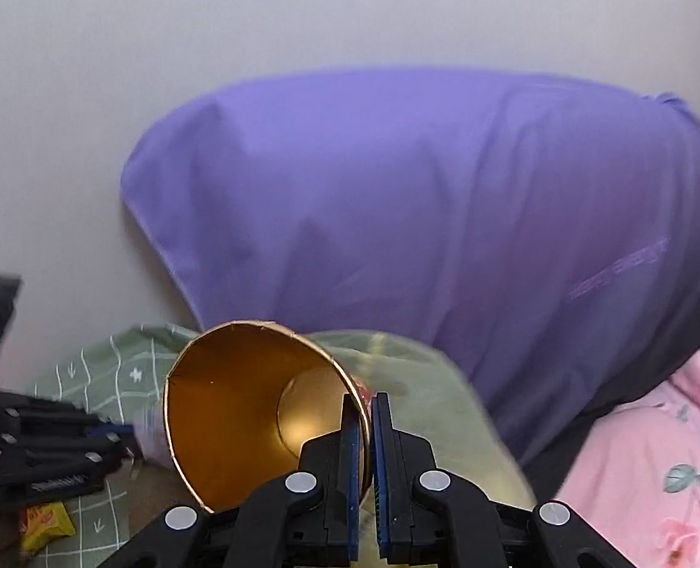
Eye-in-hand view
**Question:** What depth would a depth sensor at the camera report for the spot at (84, 558)? Use cm. Round it. Answer in a sentence.
**Answer:** I'd estimate 22cm.

**Question:** What is the distance between the camera and the spot at (592, 517)? Use cm. Round it. Tell me briefly.
**Answer:** Approximately 34cm.

**Question:** Find the distance between the spot at (458, 173) and the spot at (592, 517). Use cm. Round it. Tell me briefly.
**Answer:** About 43cm.

**Question:** How far away does the spot at (257, 540) sit from the point where this was shot? Use cm. Round it. Tell me briefly.
**Answer:** Somewhere near 6cm.

**Question:** Camera distance of the spot at (442, 153)? Use cm. Round it. Answer in a sentence.
**Answer:** The spot at (442, 153) sits about 33cm away.

**Question:** For this image, is the spot at (516, 394) less than 18cm away from the camera?
**Answer:** No

